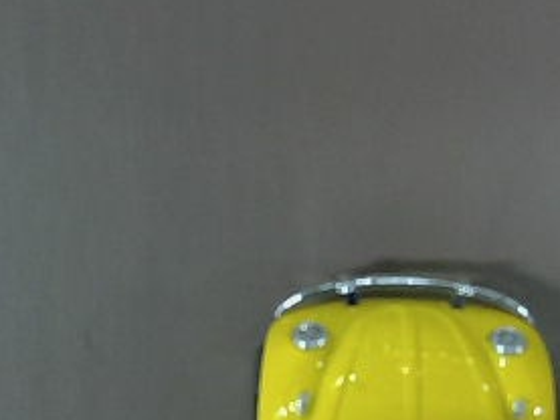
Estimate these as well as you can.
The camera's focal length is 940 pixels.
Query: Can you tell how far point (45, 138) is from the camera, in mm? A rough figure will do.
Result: 163
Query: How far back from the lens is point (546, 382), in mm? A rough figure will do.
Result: 140
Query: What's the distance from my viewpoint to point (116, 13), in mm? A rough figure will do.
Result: 161
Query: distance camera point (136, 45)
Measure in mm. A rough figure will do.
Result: 161
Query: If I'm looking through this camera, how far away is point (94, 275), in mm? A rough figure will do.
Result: 165
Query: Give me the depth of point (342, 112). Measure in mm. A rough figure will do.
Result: 161
